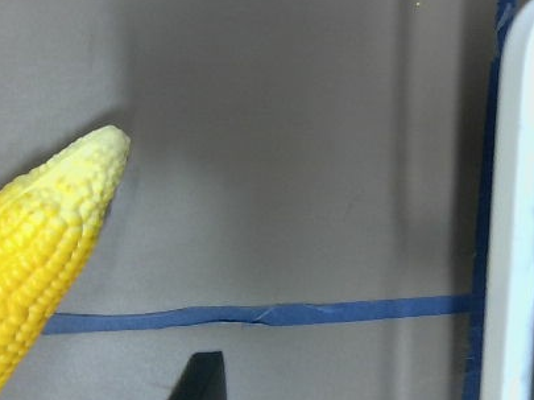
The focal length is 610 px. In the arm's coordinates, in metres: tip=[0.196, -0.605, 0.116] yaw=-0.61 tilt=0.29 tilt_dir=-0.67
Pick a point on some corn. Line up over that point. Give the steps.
Corn: at (11, 262)
Where the gripper would land: (308, 232)
Error right in the picture ~ -0.113 m
Error up in the picture ~ 0.012 m, ignoring height (the point only appears below the landing spot because of the viewpoint)
Picture right, in the arm's axes = (cos(yaw), sin(yaw)) = (cos(-0.61), sin(-0.61)) = (0.820, -0.573)
Picture up, in the arm's axes = (-sin(yaw), cos(yaw)) = (0.573, 0.820)
Move = error right * picture right + error up * picture up = -0.113 * (0.820, -0.573) + 0.012 * (0.573, 0.820) = (-0.086, 0.075) m
Target = tip + move = (0.196, -0.605) + (-0.086, 0.075) = (0.110, -0.530) m
Length of the move = sqrt((-0.086)**2 + 0.075**2) = 0.114 m
Lined up before the move (within 0.02 m)? 0.114 >= 0.02, so no
